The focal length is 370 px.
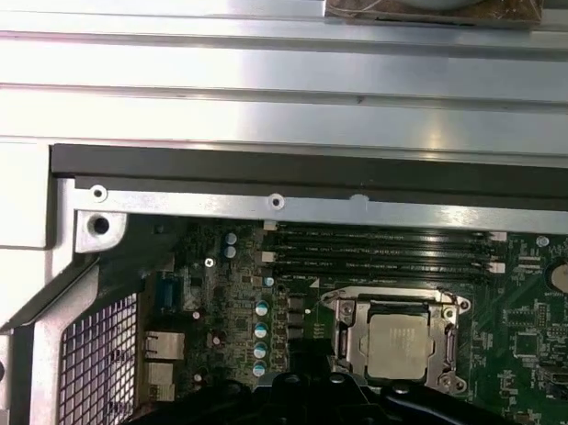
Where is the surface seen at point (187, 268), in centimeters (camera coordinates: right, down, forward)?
(-6.7, 3.9, 25.4)

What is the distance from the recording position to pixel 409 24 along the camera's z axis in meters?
0.28

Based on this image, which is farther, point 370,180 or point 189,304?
point 189,304

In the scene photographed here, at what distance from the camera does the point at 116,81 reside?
0.877 feet

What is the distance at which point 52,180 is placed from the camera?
0.10 m

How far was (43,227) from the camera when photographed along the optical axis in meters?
0.10

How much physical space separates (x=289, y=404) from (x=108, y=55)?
0.27m

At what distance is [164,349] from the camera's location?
0.734 feet

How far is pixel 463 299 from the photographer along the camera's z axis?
0.819 feet

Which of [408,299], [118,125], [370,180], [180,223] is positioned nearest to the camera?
[370,180]

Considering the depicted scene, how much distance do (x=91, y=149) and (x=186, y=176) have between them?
1.09 inches

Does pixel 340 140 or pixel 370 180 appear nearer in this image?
pixel 370 180

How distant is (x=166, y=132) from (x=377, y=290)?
7.55 inches

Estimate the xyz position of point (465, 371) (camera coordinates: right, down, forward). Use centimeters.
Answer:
(12.7, 11.1, 25.1)

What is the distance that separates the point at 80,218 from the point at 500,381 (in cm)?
28.1

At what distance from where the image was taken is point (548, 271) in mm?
248

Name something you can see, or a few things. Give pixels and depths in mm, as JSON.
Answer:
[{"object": "cpu", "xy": [397, 344], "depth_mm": 243}]

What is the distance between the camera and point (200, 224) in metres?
0.25
